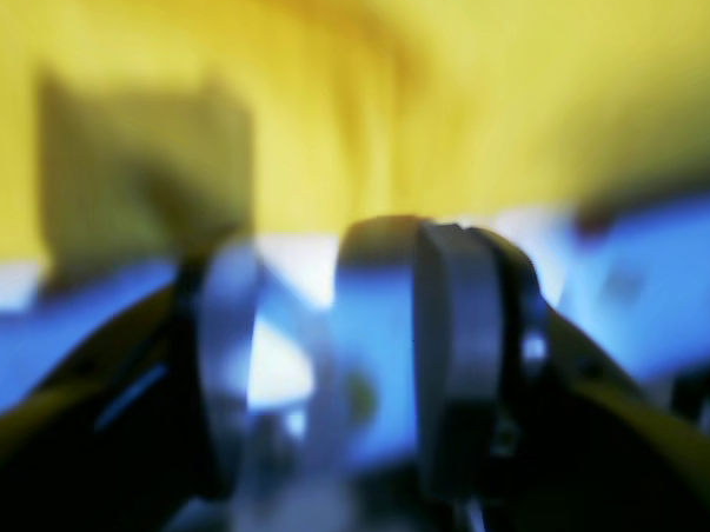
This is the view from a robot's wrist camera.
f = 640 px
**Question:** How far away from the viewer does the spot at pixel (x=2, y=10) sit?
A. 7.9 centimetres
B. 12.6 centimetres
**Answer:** B

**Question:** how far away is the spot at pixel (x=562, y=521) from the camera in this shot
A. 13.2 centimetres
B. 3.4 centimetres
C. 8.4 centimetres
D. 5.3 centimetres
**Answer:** C

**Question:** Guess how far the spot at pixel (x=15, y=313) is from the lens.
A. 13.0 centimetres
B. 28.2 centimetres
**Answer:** A

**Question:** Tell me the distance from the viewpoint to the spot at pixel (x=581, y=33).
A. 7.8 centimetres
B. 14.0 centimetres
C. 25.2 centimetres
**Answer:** B

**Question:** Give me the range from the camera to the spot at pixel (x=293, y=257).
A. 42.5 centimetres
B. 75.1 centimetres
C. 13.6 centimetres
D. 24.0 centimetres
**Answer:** C

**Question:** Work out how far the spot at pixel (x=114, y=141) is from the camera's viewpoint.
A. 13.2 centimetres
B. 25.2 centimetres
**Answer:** A

